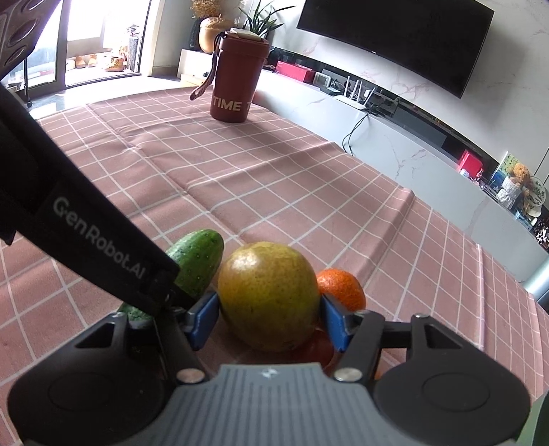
[request] Is pixel (343, 227) nearer than 40 cm to the camera or not? Return a boolean.
[reply] true
[request] Kindly provide the distance between pixel (399, 24) and pixel (221, 162).
[reply] 166.0 cm
[request] Tell me by how much pixel (221, 162) is farther from the camera than pixel (459, 404).
[reply] 29.3 cm
[request] Compare the depth of pixel (396, 86) and pixel (353, 261); which is closer to the camera?
[reply] pixel (353, 261)
[request] What's the distance to pixel (399, 24) from the camera position?
[reply] 118.4 cm
[request] Depth of pixel (165, 218) from the viewer?
[reply] 23.0 cm
